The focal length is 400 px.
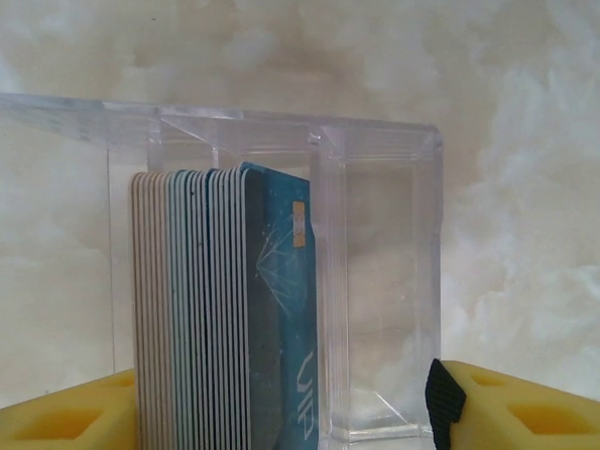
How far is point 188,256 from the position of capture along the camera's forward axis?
0.224 feet

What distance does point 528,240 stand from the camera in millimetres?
152

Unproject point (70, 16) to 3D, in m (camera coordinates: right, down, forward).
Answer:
(-0.074, -0.067, 0.128)

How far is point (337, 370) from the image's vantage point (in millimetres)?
141

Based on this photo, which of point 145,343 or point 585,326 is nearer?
point 145,343

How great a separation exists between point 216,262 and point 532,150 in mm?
139

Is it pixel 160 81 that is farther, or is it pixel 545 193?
pixel 545 193

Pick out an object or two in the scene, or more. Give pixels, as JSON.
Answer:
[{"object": "blue card", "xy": [284, 287]}, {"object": "clear plastic box", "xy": [385, 287]}]

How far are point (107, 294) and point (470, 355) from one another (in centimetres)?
13.2

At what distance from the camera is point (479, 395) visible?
0.231 ft

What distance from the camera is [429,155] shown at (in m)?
0.146

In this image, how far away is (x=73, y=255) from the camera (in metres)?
0.128

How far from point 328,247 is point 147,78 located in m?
0.083

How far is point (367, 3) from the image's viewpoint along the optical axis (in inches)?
5.60

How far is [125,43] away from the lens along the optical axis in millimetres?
130

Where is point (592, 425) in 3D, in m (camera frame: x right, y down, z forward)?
(0.046, 0.032, 0.061)

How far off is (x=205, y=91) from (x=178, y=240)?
0.082 metres

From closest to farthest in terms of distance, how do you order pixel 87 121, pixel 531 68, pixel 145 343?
pixel 145 343 → pixel 87 121 → pixel 531 68
